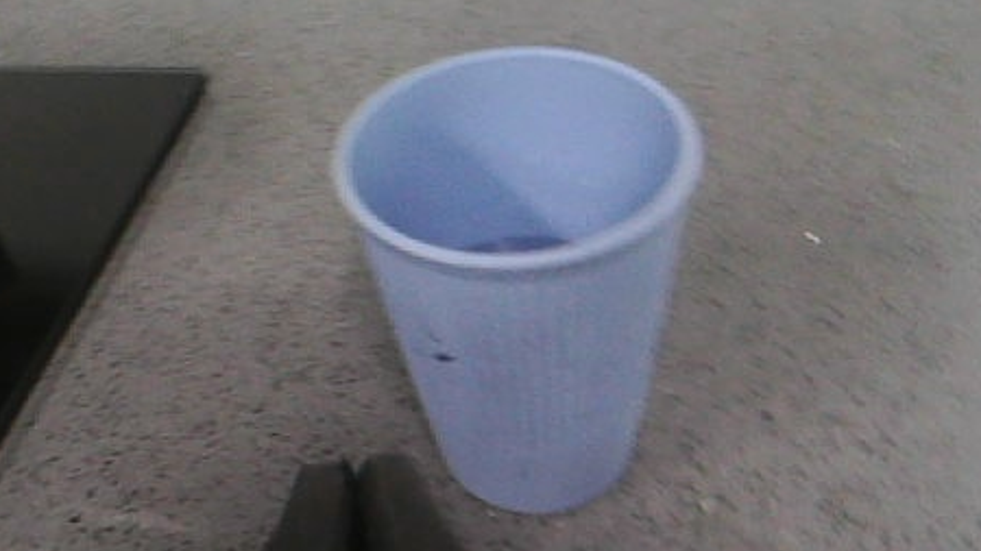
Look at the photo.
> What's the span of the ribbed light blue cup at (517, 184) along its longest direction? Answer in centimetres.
11.3
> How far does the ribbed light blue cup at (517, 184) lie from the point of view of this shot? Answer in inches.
11.6
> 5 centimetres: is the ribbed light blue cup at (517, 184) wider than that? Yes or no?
Yes.
